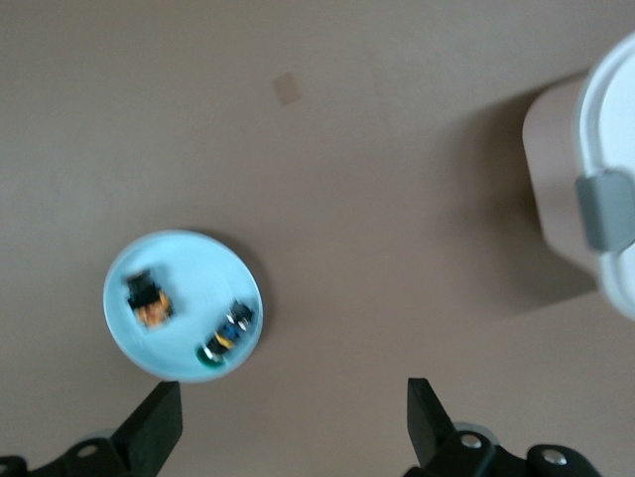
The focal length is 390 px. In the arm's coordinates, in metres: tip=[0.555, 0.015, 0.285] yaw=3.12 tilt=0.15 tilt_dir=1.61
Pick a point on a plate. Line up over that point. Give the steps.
Plate: pixel (201, 275)
Where the gripper would land: (309, 236)
Gap right in the image ≈ -0.128 m
Gap up in the image ≈ -0.044 m
Image right, in the arm's axes = (cos(yaw), sin(yaw)) = (cos(3.12), sin(3.12)) = (-1.000, 0.022)
Image up, in the arm's axes = (-sin(yaw), cos(yaw)) = (-0.022, -1.000)
Move = gap right × image right + gap up × image up = -0.128 × (-1.000, 0.022) + (-0.044) × (-0.022, -1.000) = (0.129, 0.041) m
Target = tip + move = (0.555, 0.015) + (0.129, 0.041) = (0.684, 0.056) m
Distance to move = √(0.129² + 0.041²) = 0.135 m
Lined up already (within 0.02 m)? 0.135 ≥ 0.02, so no
